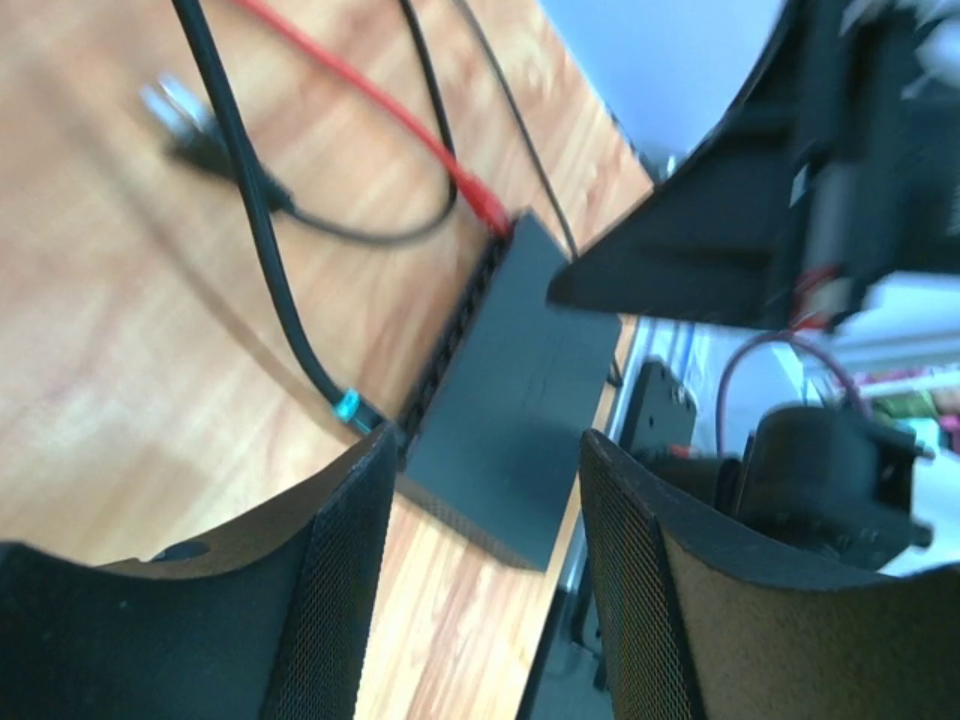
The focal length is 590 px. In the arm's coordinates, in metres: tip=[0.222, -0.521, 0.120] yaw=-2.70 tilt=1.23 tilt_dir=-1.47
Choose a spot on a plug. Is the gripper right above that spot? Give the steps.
Plug: pixel (198, 146)
Where the gripper would land: (292, 462)
Gap right in the picture ≈ -0.053 m
Gap up in the picture ≈ 0.105 m
Picture right, in the arm's axes = (cos(yaw), sin(yaw)) = (cos(-2.70), sin(-2.70)) = (-0.904, -0.427)
Picture up, in the arm's axes = (-sin(yaw), cos(yaw)) = (0.427, -0.904)
Move = gap right * picture right + gap up * picture up = -0.053 * (-0.904, -0.427) + 0.105 * (0.427, -0.904) = (0.093, -0.072) m
Goal = tip + move = (0.222, -0.521) + (0.093, -0.072) = (0.315, -0.593) m
Distance to move = sqrt(0.093^2 + (-0.072)^2) = 0.118 m
Lined up (within 0.02 m)? 0.118 >= 0.02, so no
